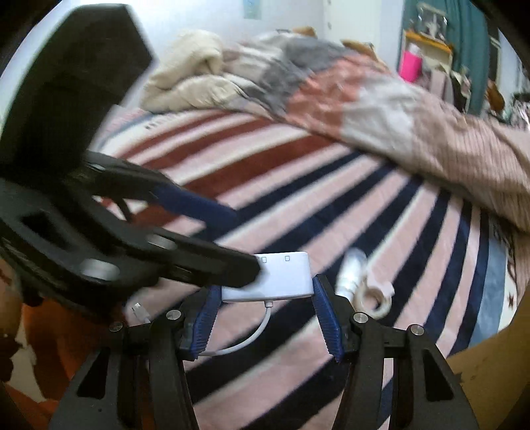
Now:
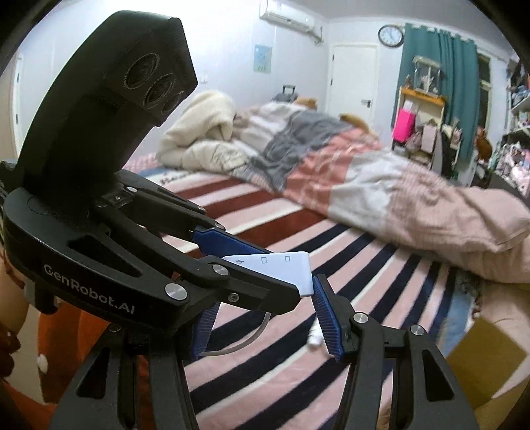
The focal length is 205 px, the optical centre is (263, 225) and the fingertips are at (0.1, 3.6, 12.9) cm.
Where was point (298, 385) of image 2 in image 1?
[325, 365]
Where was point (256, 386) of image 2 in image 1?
[263, 370]
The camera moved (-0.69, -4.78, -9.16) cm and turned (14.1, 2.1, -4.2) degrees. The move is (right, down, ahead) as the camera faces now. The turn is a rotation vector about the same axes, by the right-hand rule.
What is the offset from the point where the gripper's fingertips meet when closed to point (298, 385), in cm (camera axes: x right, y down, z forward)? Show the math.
In image 1: (325, 365)
Lens distortion: too large to triangulate
Depth by eye ≈ 20.5 cm
Right of the camera ≈ 4.5 cm
Down from the camera ≈ 21.0 cm
Offset = (right, down, depth) − fingertips = (4.5, 21.0, 20.5) − (0.1, 3.6, 12.9) = (4.4, 17.4, 7.6) cm
Between the fingers? no
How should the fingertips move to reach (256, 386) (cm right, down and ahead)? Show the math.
In image 1: (263, 370)
Lens distortion: too large to triangulate
Depth by eye ≈ 20.4 cm
Right of the camera ≈ -1.0 cm
Down from the camera ≈ 20.8 cm
Offset = (right, down, depth) − fingertips = (-1.0, 20.8, 20.4) − (0.1, 3.6, 12.9) = (-1.1, 17.2, 7.5) cm
Between the fingers? no
